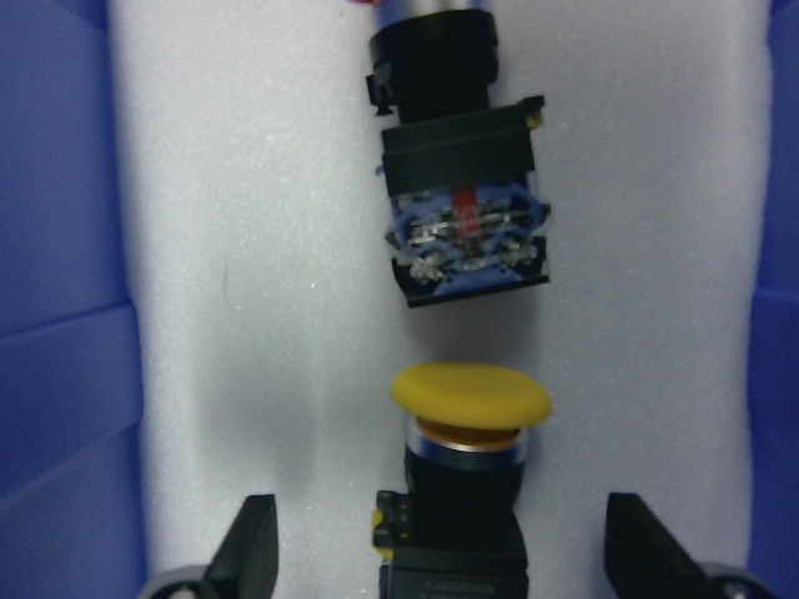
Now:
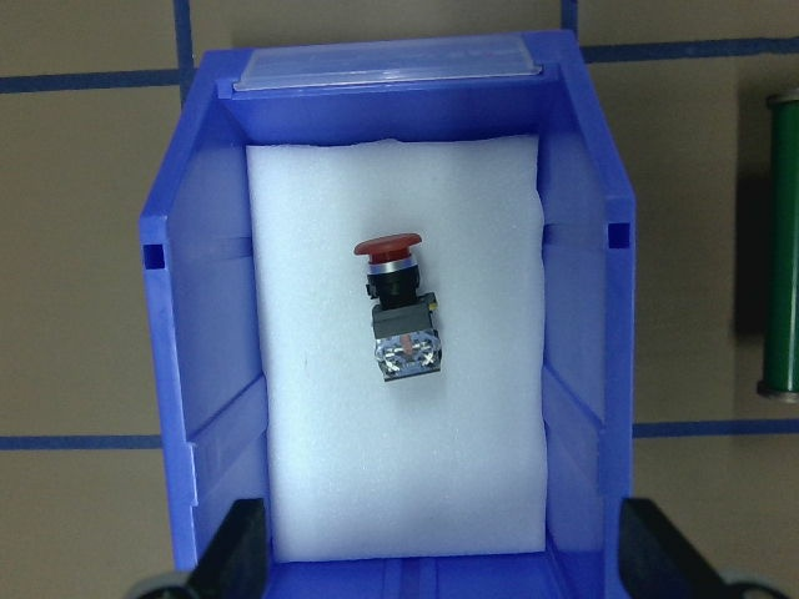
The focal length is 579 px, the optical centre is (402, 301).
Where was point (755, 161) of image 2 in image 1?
out of view
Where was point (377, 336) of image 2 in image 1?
[395, 191]
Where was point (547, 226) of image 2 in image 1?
out of view
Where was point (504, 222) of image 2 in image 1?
out of view
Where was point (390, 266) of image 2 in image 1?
[428, 1]
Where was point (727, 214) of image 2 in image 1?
out of view
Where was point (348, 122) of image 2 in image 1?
out of view
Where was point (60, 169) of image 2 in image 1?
out of view
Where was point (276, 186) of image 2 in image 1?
out of view
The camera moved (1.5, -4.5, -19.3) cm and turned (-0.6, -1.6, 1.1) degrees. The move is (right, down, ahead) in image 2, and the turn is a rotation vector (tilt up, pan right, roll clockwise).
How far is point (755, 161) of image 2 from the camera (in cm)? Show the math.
Same point in image 1: out of view, so can't triangulate
Estimated depth ≈ 35.7 cm
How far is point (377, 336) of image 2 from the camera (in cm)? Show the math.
Same point in image 1: (395, 191)
Lens distortion: small
With the camera's turn undone = (395, 191) rotated by (0.6, 1.6, -1.1) degrees = (409, 185)
Parallax in y = 185 - 336 = -151 px
Pixels from centre = 185 - 301 = -116 px
Depth = (focal length · move down - pixels from centre · move ahead) / parallax = (579 · (-4.5) - (-116) · (-19.3)) / (-151) = (-2605.5 - 2238.8) / (-151) = -4844.3 / (-151) = 32.1 cm
